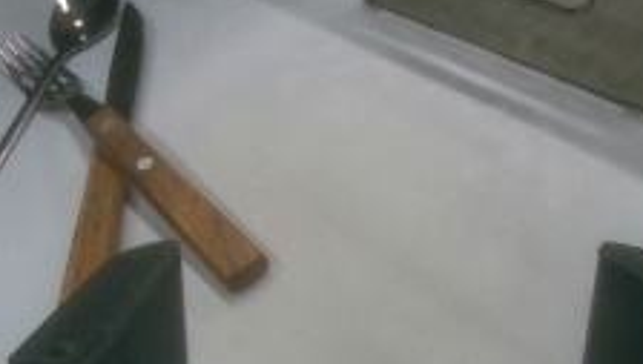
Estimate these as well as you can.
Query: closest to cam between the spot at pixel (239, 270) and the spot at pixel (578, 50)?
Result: spot at pixel (239, 270)
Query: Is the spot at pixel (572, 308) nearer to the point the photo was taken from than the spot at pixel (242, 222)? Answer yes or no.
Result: yes
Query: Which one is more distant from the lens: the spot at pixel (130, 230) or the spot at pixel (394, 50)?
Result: spot at pixel (394, 50)
